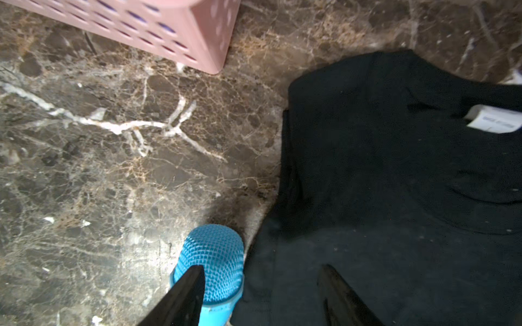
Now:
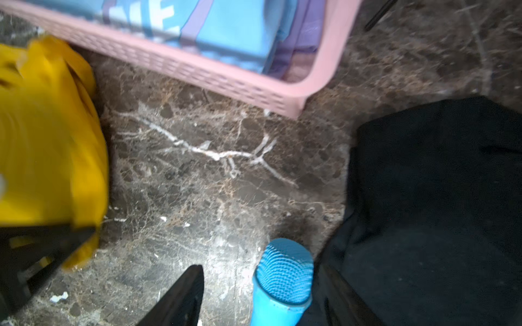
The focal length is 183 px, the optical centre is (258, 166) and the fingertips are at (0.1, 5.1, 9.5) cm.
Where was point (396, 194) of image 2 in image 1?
[330, 160]
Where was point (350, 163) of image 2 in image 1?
[283, 129]
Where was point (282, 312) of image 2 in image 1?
[204, 314]
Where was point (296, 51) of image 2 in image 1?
out of view
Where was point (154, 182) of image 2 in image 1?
[26, 171]
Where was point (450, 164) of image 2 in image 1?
[380, 123]
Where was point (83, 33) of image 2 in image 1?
out of view
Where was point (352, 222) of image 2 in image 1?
[285, 195]
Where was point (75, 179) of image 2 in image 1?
out of view
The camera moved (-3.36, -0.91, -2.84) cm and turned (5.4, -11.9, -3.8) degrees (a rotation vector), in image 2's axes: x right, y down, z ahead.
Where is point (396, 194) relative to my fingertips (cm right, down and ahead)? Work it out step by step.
In image 1: (330, 160)
Lens distortion: small, but non-square pixels can throw off triangulation
Depth ≈ 15.5 cm
Right of the camera ≈ 11.8 cm
Down from the camera ≈ 2.2 cm
From the fingertips = (right, down, depth) − fingertips = (11.8, 2.2, 15.5) − (0.1, 5.1, 9.5) = (11.7, -2.9, 6.0) cm
Would the fingertips close on that exact spot? no
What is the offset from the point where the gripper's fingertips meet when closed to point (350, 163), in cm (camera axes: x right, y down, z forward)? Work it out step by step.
In image 1: (283, 129)
Lens distortion: small
Corrected for the turn = (283, 129) rotated by (-5.4, 11.9, 3.8) degrees = (325, 148)
Shift in x = 325 − 350 = -25 px
Pixels from centre = 325 − 258 = 67 px
Depth = (focal length × move right − pixels from centre × move ahead) ÷ shift = (183 × (-3.36) − 67 × (-2.84)) ÷ (-25) = (-614.88 − (-190.28)) ÷ (-25) = -424.6 ÷ (-25) = 17.0 cm
Right of the camera = (x − centre x) × depth ÷ focal length = (350 − 258) × 17.0 ÷ 183 = 8.5 cm
Down from the camera = (y − centre y) × depth ÷ focal length = (163 − 166) × 17.0 ÷ 183 = -0.3 cm
From the fingertips = (right, down, depth) − fingertips = (8.5, -0.3, 17.0) − (0.1, 5.1, 9.5) = (8.4, -5.4, 7.5) cm
Would the fingertips close on that exact spot? no
